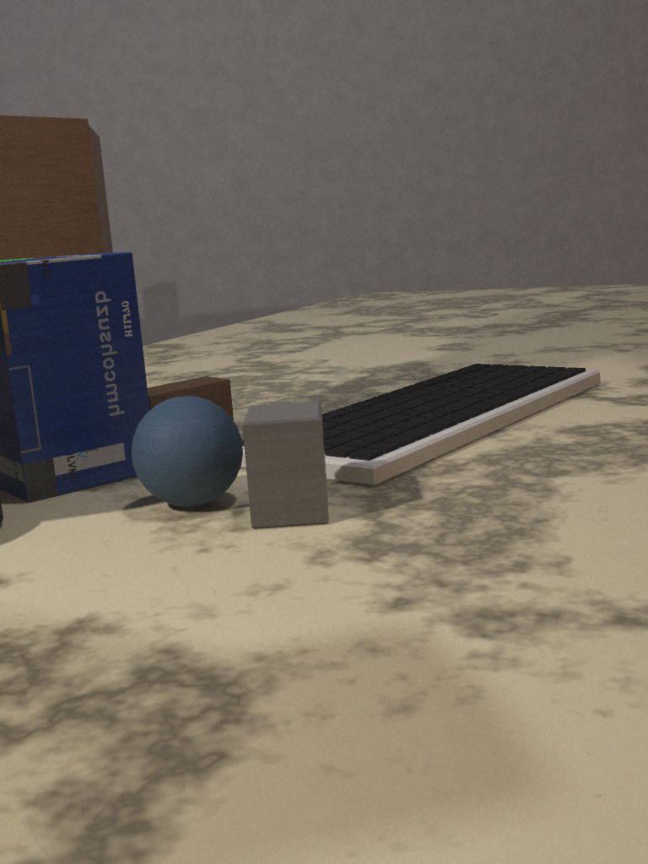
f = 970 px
Compute the depth of the block @ (286, 465) in camera coordinates. -> About 53.1cm
How far is the surface at (184, 492) from where the picture was taken? -> About 56.5cm
Estimate the distance that separates the block @ (286, 465) and the ball @ (186, 450). -> About 6.4cm
